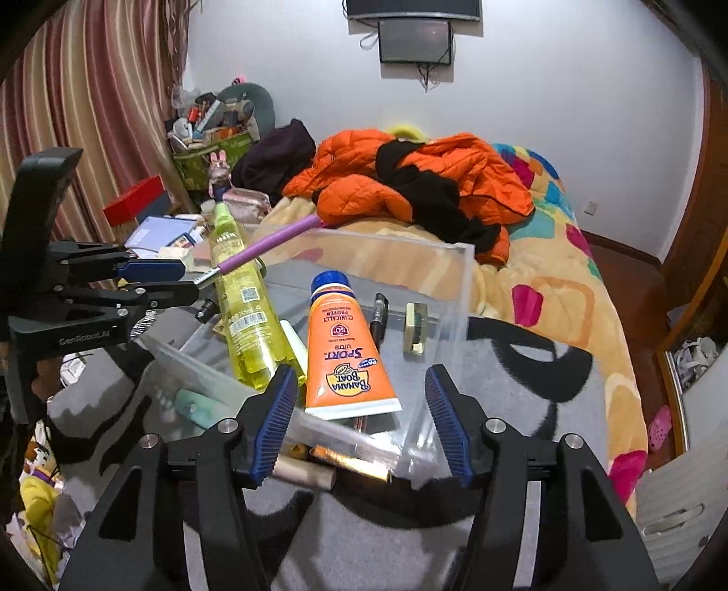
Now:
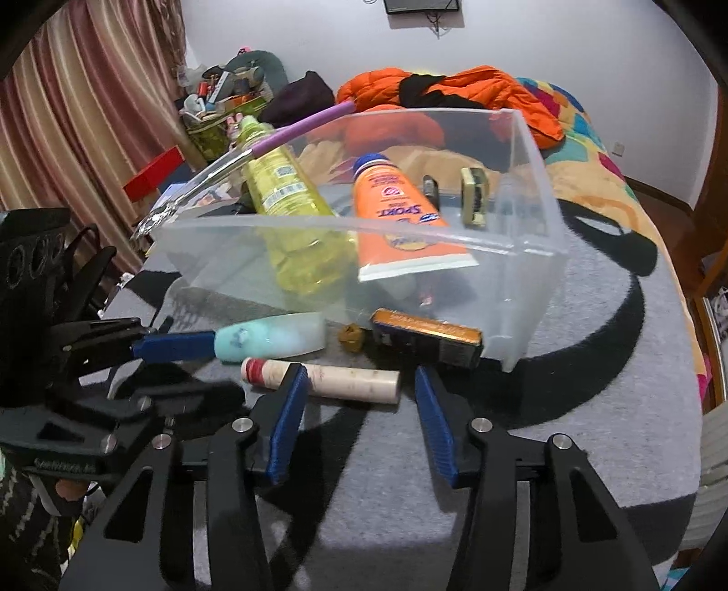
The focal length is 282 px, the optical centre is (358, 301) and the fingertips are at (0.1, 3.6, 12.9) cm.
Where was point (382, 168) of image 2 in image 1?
[336, 297]
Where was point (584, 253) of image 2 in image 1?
[506, 388]
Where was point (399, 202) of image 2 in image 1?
[344, 344]
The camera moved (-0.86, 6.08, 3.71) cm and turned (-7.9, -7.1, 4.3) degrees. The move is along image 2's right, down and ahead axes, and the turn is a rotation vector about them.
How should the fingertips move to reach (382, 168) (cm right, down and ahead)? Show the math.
Same point in image 1: (336, 297)
Lens distortion: too large to triangulate
Depth by eye ≈ 18.3 cm
Right of the camera ≈ 1.7 cm
Down from the camera ≈ -9.4 cm
From the fingertips = (right, down, depth) − fingertips = (1.7, -9.4, 18.3) − (0.1, 3.6, 12.9) = (1.6, -13.0, 5.4) cm
Between the fingers? no
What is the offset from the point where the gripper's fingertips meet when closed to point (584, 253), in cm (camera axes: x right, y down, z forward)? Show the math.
Same point in image 1: (506, 388)
Lens distortion: too large to triangulate
Depth by eye ≈ 13.5 cm
Right of the camera ≈ 14.4 cm
Down from the camera ≈ -3.1 cm
From the fingertips = (right, down, depth) − fingertips = (14.4, -3.1, 13.5) − (0.1, 3.6, 12.9) = (14.3, -6.7, 0.6) cm
Between the fingers? no
